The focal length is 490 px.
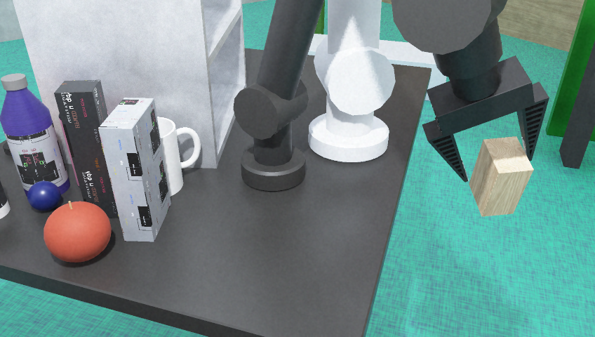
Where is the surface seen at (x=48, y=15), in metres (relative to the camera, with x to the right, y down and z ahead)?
(-0.350, -0.215, 0.687)

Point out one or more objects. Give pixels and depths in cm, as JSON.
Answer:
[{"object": "box", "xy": [85, 140], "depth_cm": 62.3}, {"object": "ball", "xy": [43, 196], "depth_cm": 67.9}, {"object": "bottle", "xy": [31, 135], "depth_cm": 67.5}, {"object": "block", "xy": [499, 175], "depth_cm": 55.5}]

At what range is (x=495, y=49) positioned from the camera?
0.426m

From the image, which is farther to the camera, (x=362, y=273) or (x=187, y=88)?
(x=187, y=88)

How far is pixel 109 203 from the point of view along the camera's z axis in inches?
26.62

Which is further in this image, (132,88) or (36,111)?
(132,88)

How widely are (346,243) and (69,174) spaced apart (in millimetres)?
463

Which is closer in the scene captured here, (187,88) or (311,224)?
(311,224)

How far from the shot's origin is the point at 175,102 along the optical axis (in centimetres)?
74.7

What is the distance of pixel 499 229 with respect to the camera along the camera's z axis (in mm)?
1757

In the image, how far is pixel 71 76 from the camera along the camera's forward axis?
733mm

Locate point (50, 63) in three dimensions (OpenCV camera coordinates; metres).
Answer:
(-0.367, -0.156, 0.725)

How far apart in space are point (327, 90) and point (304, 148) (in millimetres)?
131

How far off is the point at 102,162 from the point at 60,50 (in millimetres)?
201

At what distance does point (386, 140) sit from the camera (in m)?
0.836

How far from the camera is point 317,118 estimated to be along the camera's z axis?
0.888 m

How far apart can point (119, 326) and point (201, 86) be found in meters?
0.935

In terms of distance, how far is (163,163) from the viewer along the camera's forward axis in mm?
679
